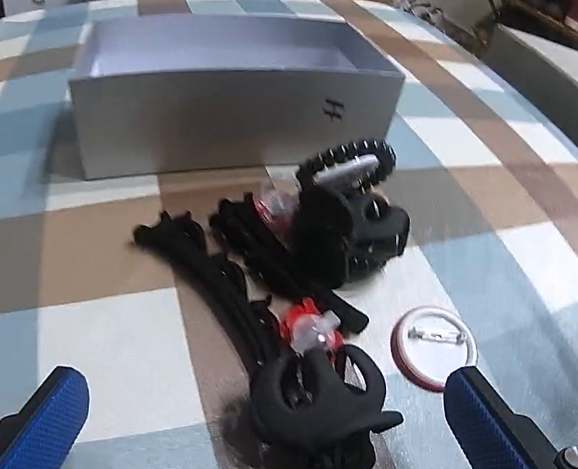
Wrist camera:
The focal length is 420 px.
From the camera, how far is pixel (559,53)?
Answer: 0.464 meters
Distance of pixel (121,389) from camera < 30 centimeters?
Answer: Yes
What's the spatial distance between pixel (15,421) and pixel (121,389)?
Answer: 0.073 meters
